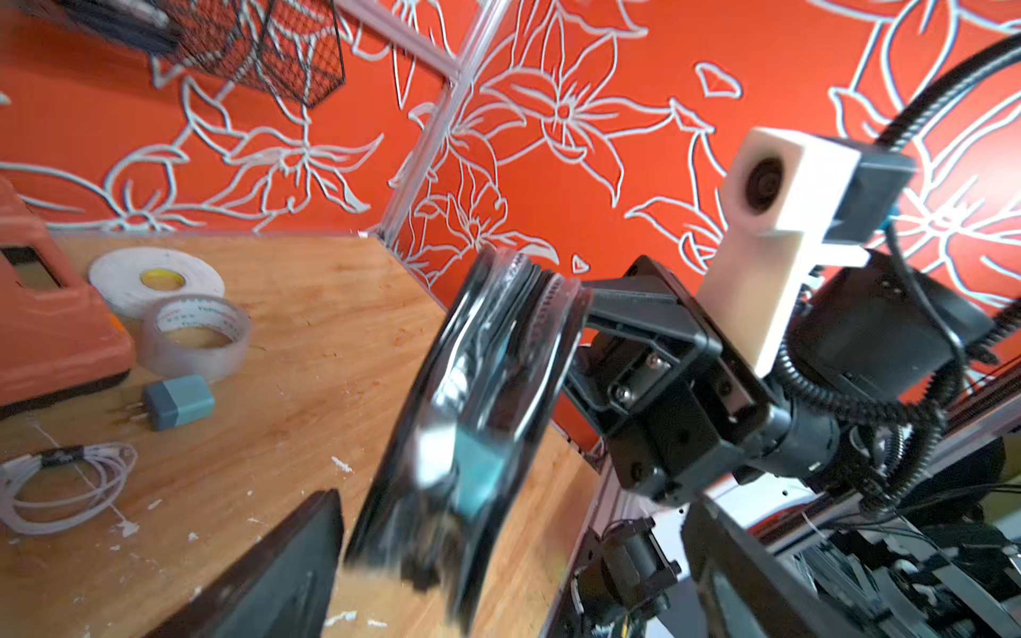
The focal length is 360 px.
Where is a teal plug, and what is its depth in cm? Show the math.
Location: (178, 400)
Edges: (172, 379), (186, 423)
Size in the image = sqrt((186 - 172)**2 + (423 - 379)**2) = 46 px
Real size ~ 4.4 cm
Distance = focal length * real size / size in the image = 360 * 4.4 / 46 = 34.4 cm
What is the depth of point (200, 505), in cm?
32.7
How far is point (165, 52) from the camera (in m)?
0.328
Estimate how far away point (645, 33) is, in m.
0.627
